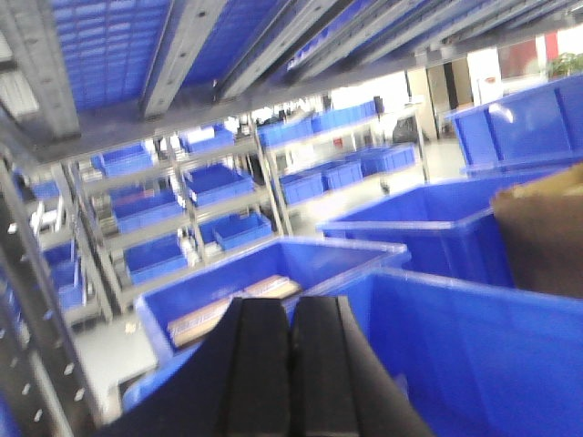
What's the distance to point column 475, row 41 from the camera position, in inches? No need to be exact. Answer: 46 inches
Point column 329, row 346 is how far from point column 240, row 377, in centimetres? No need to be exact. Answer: 2 centimetres
